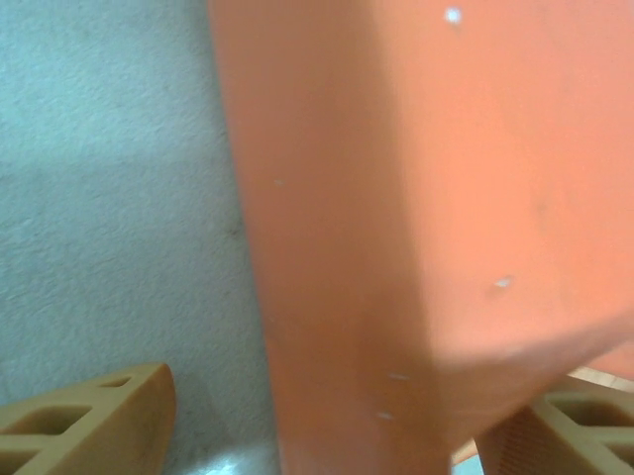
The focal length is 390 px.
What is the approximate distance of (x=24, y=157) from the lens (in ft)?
0.29

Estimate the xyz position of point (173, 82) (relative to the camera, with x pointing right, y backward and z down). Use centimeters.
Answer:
(-3.7, -10.3, -4.1)

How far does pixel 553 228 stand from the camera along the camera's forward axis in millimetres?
55

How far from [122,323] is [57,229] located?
2.7 centimetres

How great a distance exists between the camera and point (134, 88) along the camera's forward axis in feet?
0.32

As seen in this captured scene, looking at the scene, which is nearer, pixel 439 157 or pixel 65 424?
pixel 439 157

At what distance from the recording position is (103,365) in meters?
0.09

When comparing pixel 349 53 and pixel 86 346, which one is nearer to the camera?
pixel 349 53

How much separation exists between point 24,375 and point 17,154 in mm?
50

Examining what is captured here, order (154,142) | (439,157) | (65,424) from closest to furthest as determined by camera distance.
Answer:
(439,157)
(65,424)
(154,142)

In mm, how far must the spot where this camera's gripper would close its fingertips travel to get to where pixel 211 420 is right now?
33

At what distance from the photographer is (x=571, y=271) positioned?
0.183 feet

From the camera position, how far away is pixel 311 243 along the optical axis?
67 mm

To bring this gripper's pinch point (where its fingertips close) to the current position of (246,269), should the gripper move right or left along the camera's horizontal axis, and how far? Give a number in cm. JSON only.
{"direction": "left", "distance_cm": 2.0}

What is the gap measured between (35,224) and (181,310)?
3.9 centimetres

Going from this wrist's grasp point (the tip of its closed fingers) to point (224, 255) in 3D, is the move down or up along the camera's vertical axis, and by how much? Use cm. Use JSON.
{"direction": "up", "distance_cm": 2.8}

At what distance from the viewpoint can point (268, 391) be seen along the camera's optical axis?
110 millimetres

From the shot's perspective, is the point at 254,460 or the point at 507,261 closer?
the point at 507,261

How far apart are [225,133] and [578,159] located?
0.08 meters

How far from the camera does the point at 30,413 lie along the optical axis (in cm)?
6.9

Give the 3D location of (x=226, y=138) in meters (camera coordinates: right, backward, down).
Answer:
(-0.024, -0.109, -0.027)

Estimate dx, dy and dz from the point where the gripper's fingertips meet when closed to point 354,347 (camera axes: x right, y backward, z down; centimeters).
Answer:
(0.6, 3.3, -1.7)

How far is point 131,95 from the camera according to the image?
3.87 inches

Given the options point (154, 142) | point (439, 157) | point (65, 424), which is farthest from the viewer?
point (154, 142)

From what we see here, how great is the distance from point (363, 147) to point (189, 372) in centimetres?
7.9

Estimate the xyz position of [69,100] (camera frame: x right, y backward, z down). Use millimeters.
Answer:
(-59, -92, -32)
